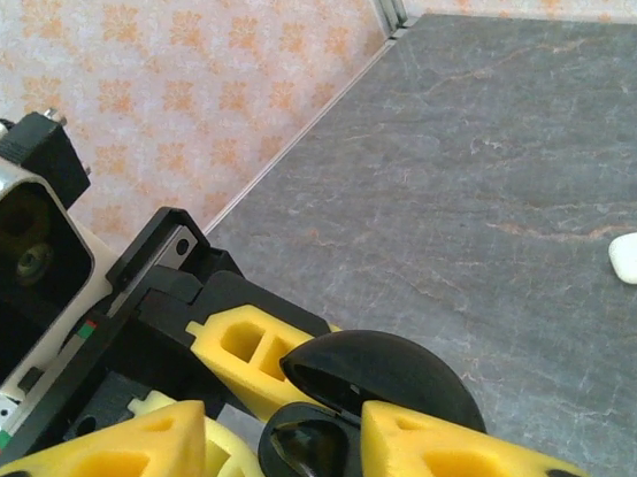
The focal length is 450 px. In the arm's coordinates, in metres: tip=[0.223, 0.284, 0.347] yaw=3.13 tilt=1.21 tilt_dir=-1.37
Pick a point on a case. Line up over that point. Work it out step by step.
Case: pixel (394, 378)
Going straight down, the gripper lands at: (304, 435)
Error right in the picture ≈ 0.025 m
Error up in the picture ≈ 0.004 m
Picture right, in the arm's axes = (cos(yaw), sin(yaw)) = (cos(3.13), sin(3.13)) = (-1.000, 0.012)
Picture up, in the arm's axes = (-sin(yaw), cos(yaw)) = (-0.012, -1.000)
Move = error right · picture right + error up · picture up = 0.025 · (-1.000, 0.012) + 0.004 · (-0.012, -1.000) = (-0.025, -0.004) m
Target = tip + move = (0.223, 0.284) + (-0.025, -0.004) = (0.198, 0.280) m
Length of the move = √((-0.025)² + (-0.004)²) = 0.025 m
Lined up before the move (within 0.02 m)? 0.025 ≥ 0.02, so no
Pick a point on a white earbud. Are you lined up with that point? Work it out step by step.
White earbud: pixel (630, 258)
Going straight down, the gripper lands at: (304, 435)
Error right in the picture ≈ 0.161 m
Error up in the picture ≈ 0.205 m
Picture right, in the arm's axes = (cos(yaw), sin(yaw)) = (cos(3.13), sin(3.13)) = (-1.000, 0.012)
Picture up, in the arm's axes = (-sin(yaw), cos(yaw)) = (-0.012, -1.000)
Move = error right · picture right + error up · picture up = 0.161 · (-1.000, 0.012) + 0.205 · (-0.012, -1.000) = (-0.163, -0.203) m
Target = tip + move = (0.223, 0.284) + (-0.163, -0.203) = (0.060, 0.081) m
Length of the move = √((-0.163)² + (-0.203)²) = 0.260 m
Lined up (within 0.02 m)? 0.260 ≥ 0.02, so no
